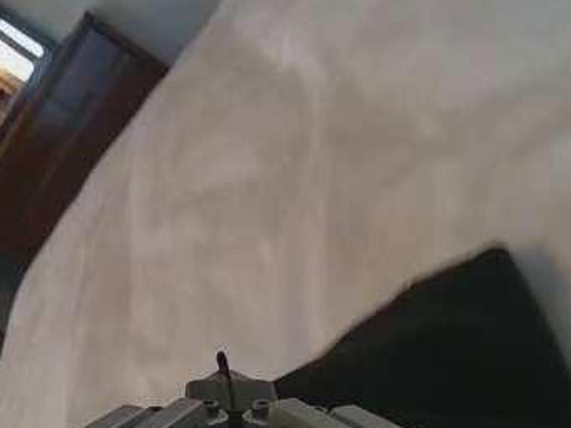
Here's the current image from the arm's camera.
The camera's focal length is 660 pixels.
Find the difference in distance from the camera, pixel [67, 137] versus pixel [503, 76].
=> ~250.7 centimeters
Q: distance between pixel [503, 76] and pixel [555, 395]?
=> ~17.5 centimeters
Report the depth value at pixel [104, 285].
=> ~76.0 centimeters
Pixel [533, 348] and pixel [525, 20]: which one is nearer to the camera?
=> pixel [533, 348]
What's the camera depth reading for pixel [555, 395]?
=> ~22.2 centimeters
